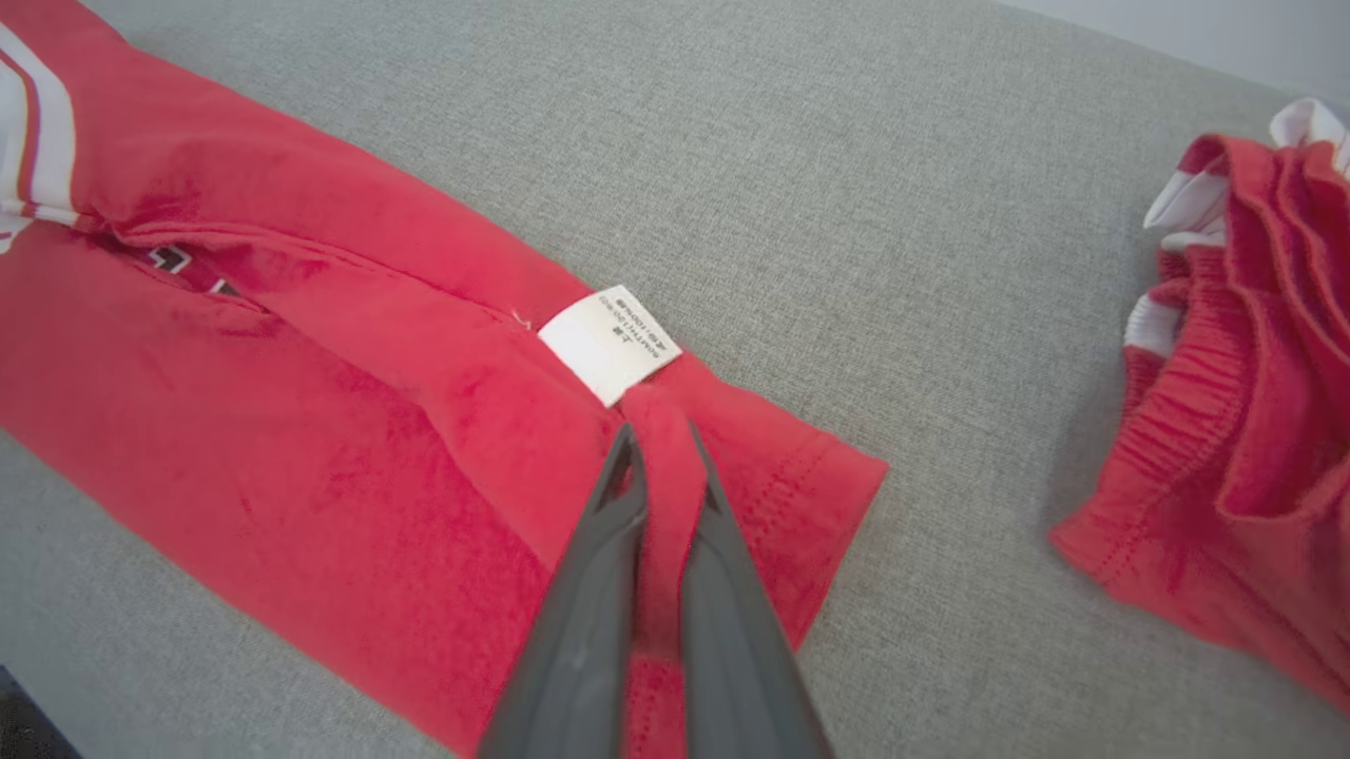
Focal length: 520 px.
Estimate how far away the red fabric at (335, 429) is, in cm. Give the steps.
Real size ≈ 13.1 cm
Endpoints: (230, 602), (470, 210)
Size in pixels = √((470 − 230)² + (602 − 210)²) = 460 px
Distance from the camera = focal length × real size / size in pixels = 520 × 13.1 / 460 = 14.8 cm
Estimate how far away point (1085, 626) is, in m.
0.124
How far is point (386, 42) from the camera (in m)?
0.231
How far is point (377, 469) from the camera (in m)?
0.145
